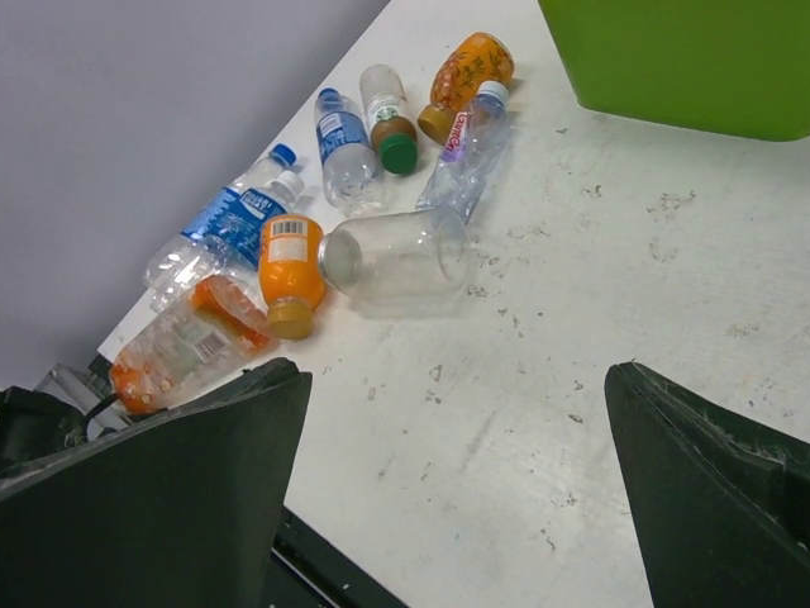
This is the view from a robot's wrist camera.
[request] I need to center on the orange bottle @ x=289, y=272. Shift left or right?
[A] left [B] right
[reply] A
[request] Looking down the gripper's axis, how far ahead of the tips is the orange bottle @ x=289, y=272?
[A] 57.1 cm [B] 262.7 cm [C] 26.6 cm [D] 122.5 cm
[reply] C
